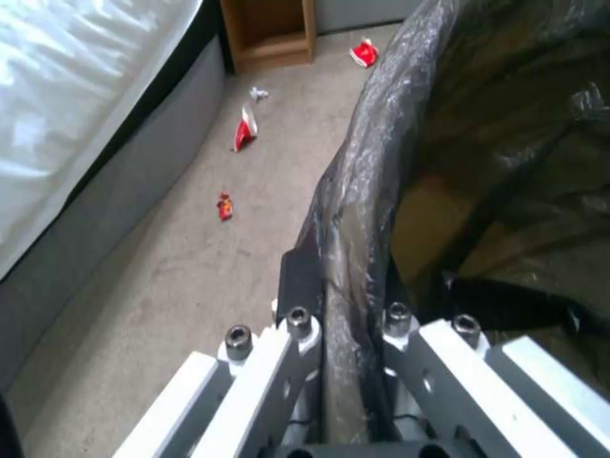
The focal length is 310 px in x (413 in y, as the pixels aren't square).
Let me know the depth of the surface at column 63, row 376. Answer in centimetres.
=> roughly 63.1 cm
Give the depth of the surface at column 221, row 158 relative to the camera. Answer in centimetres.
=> roughly 111.8 cm
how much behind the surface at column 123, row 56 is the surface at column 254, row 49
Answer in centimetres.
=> roughly 79.1 cm
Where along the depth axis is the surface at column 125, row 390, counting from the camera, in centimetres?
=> roughly 58.3 cm
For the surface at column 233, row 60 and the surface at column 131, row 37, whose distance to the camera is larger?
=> the surface at column 233, row 60
